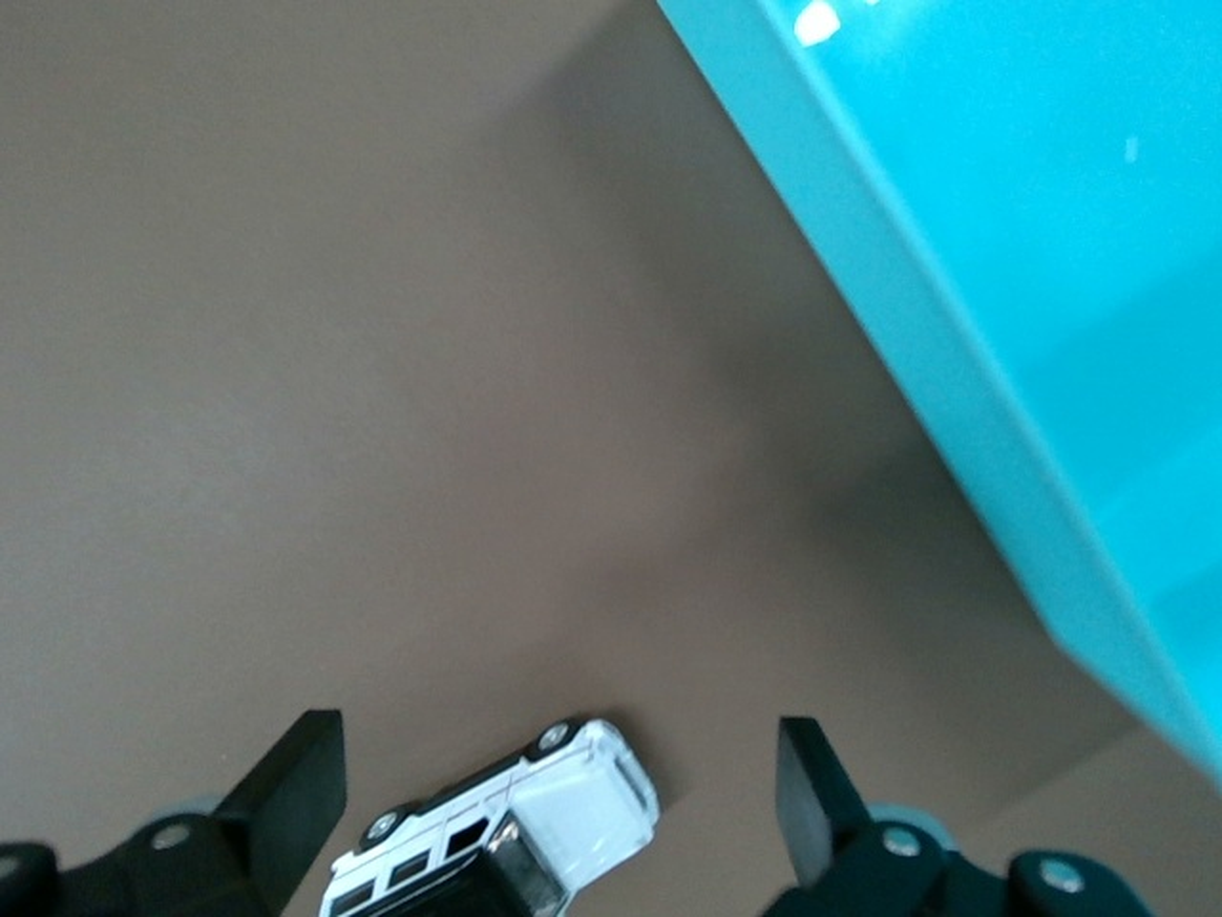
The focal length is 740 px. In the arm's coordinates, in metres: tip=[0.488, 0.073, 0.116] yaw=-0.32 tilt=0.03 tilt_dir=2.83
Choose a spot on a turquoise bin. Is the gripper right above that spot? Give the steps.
Turquoise bin: pixel (995, 167)
Spot straight below the gripper: (593, 581)
Error right in the picture ≈ 0.146 m
Error up in the picture ≈ 0.151 m
Picture right, in the arm's axes = (cos(yaw), sin(yaw)) = (cos(-0.32), sin(-0.32)) = (0.949, -0.315)
Picture up, in the arm's axes = (-sin(yaw), cos(yaw)) = (0.315, 0.949)
Move = error right × picture right + error up × picture up = 0.146 × (0.949, -0.315) + 0.151 × (0.315, 0.949) = (0.186, 0.097) m
Goal = tip + move = (0.488, 0.073) + (0.186, 0.097) = (0.674, 0.170) m
Length of the move = √(0.186² + 0.097²) = 0.210 m
Lined up (within 0.02 m)? 0.210 ≥ 0.02, so no
